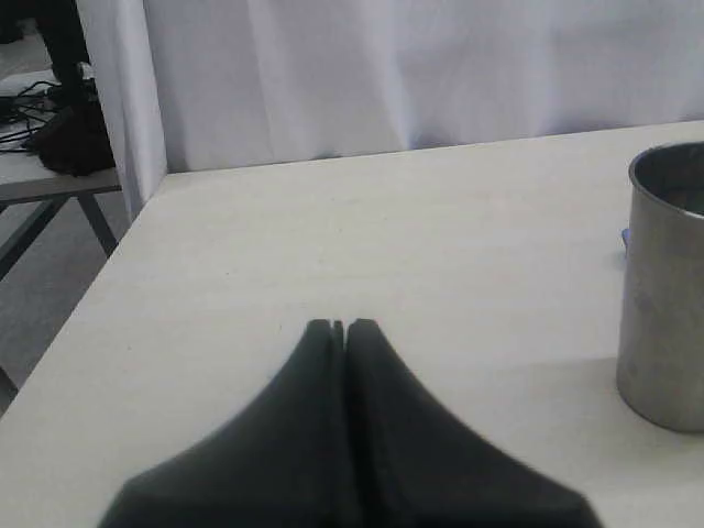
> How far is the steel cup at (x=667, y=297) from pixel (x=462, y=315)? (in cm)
16.1 cm.
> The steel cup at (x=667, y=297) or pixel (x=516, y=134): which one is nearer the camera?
The steel cup at (x=667, y=297).
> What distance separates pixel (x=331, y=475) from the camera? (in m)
0.062 m.
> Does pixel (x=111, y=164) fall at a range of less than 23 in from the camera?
Nope.
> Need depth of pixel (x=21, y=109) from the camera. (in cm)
107.7 cm.
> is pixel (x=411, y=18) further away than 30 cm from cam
Yep.
